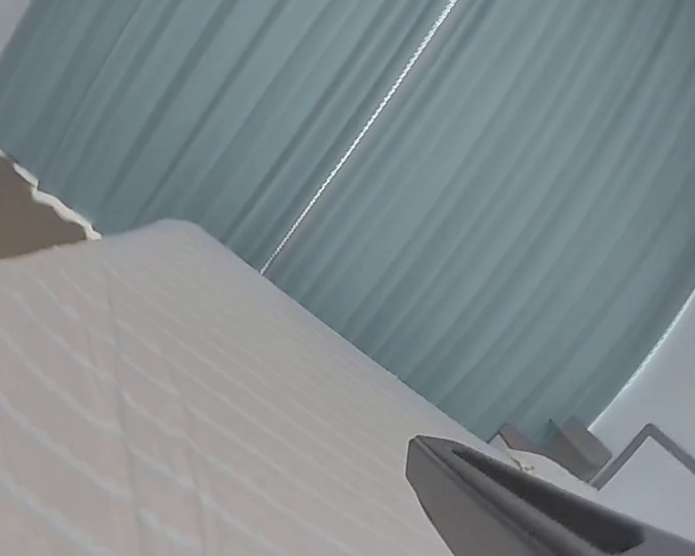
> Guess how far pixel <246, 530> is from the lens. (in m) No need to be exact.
0.51 metres
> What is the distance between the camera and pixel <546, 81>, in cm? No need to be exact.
182 centimetres
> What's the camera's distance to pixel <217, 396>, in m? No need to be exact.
0.71 metres
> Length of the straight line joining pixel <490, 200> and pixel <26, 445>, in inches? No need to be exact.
72 inches
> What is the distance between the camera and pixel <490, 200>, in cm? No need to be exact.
190 centimetres
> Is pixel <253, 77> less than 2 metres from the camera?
Yes
